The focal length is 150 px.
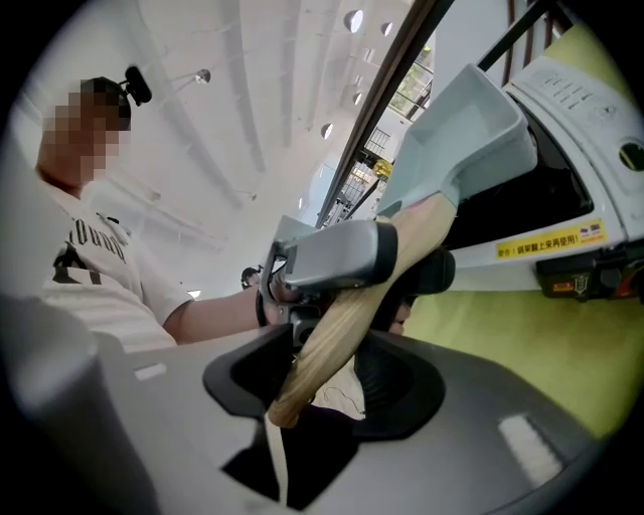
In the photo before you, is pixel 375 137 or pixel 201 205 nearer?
pixel 201 205

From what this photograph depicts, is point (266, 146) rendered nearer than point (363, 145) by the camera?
No

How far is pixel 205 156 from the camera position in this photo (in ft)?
7.531

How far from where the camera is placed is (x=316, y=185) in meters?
6.276

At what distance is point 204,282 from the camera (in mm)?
3987

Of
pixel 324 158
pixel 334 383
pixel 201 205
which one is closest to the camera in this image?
pixel 334 383

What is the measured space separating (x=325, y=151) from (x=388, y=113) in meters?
3.368

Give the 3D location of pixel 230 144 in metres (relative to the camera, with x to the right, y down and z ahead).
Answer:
(-2.286, -2.552, 2.895)

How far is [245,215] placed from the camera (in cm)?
457.7

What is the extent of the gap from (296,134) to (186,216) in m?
4.827

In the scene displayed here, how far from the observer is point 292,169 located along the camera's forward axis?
17.035ft

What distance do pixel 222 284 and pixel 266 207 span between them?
2.896 metres

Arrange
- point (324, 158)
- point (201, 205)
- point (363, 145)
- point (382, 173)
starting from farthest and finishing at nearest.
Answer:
1. point (324, 158)
2. point (201, 205)
3. point (363, 145)
4. point (382, 173)

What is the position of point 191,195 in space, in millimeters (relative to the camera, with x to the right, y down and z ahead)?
(-2795, -1131, 2476)

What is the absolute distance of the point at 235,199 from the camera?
415.9cm

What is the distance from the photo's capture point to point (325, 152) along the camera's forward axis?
18.951ft

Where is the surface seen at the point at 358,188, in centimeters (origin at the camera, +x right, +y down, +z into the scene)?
(150.5, -276.7, 653.4)

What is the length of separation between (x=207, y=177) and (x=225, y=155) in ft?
2.424

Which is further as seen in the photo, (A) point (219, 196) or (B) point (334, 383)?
(A) point (219, 196)

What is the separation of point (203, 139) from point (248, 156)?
1.924 meters

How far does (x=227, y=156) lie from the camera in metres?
3.025

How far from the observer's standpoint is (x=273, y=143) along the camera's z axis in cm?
440.1

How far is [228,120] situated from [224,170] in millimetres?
1212
